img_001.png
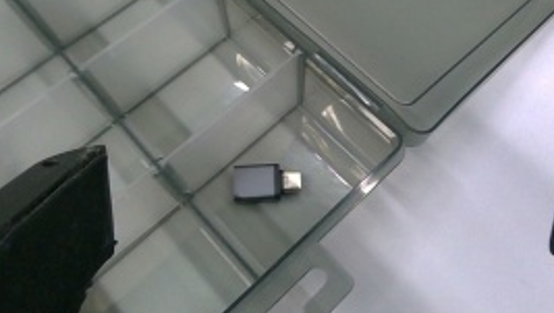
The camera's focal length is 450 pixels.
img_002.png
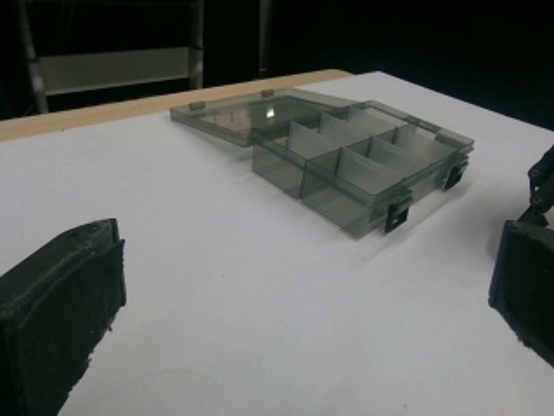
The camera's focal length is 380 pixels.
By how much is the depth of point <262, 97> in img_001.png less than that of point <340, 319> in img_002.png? 2.6 inches
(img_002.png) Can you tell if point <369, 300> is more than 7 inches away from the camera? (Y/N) Y
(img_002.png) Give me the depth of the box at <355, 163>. 12.8 inches
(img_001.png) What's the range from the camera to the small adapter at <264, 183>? 7.0 inches
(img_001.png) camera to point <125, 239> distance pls 6.7 inches
